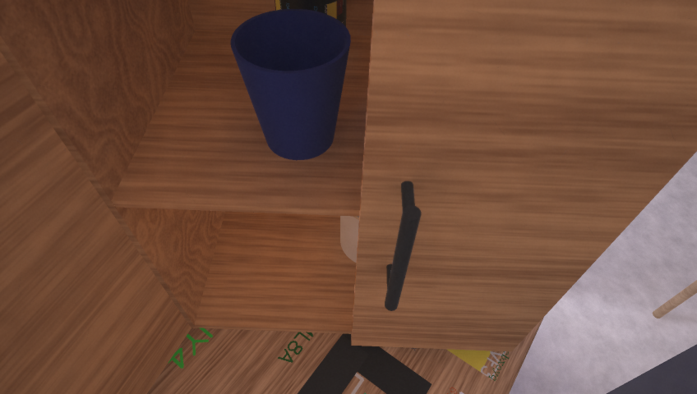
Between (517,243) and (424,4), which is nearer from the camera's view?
(424,4)

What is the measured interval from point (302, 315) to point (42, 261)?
0.296 m

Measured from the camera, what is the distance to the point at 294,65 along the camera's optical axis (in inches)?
13.98

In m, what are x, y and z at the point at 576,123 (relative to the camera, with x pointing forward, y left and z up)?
(0.231, -0.124, 0.040)

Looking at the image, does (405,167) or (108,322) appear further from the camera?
(108,322)

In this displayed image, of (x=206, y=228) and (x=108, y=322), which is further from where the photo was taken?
(x=206, y=228)

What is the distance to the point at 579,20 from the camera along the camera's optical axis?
0.611 feet

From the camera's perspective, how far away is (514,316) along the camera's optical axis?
42.6 cm

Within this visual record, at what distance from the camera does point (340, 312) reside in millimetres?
525

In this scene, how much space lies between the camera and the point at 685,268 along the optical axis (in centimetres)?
158.8

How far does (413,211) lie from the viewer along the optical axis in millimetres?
249

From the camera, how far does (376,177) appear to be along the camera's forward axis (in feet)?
0.889

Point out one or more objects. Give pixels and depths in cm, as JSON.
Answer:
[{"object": "cup", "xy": [293, 95], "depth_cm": 29.1}]

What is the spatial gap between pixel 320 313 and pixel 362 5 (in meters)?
0.359

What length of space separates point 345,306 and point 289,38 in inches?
12.93

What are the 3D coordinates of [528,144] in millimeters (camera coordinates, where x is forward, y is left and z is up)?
(244, -104, 30)

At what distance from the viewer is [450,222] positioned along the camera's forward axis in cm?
30.6

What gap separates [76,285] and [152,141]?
0.128 metres
